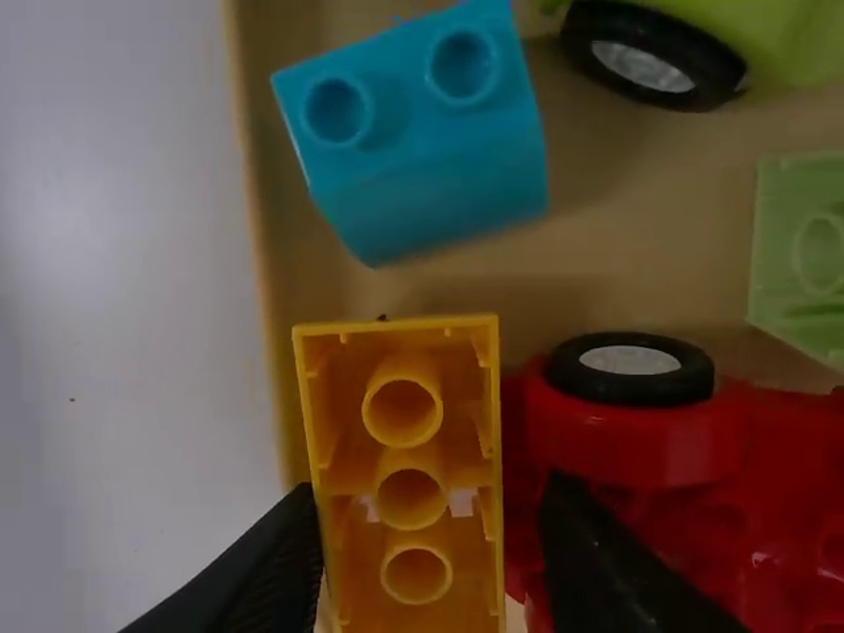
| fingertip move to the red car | 3.3 centimetres right, 2.2 centimetres up and 1.1 centimetres back |
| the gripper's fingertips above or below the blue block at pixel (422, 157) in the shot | below |
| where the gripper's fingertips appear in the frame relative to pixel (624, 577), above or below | above |
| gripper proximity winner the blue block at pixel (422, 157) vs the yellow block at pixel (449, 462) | the yellow block |
